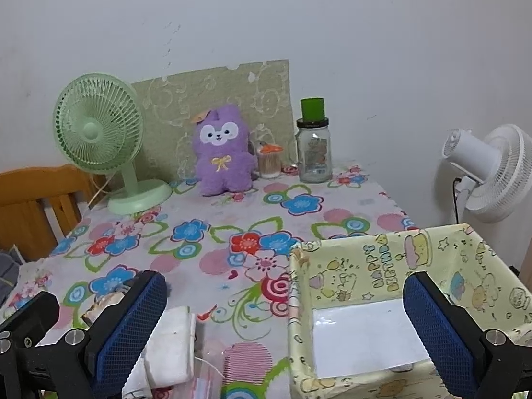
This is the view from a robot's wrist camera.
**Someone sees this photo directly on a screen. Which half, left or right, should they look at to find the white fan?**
right

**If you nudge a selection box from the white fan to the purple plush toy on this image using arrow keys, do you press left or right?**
left

